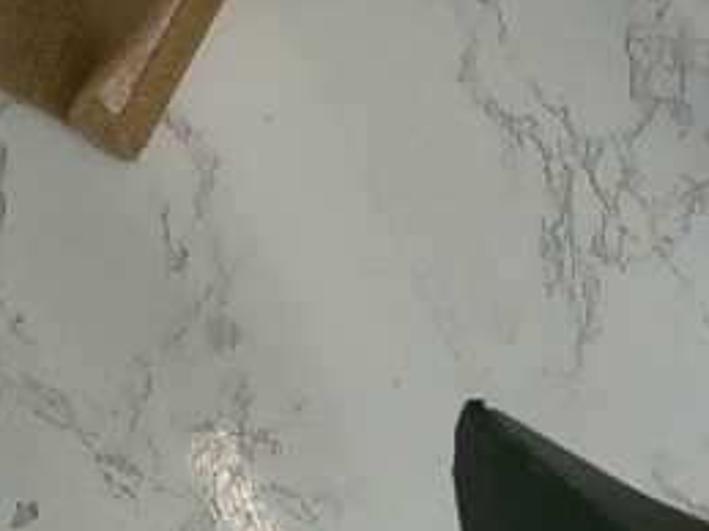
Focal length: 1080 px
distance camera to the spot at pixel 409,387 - 40.2 centimetres.
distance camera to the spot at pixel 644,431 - 43.6 centimetres.
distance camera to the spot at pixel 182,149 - 38.9 centimetres.
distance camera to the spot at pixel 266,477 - 37.4 centimetres.
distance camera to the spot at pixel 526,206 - 43.8 centimetres.
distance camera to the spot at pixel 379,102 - 42.3 centimetres.
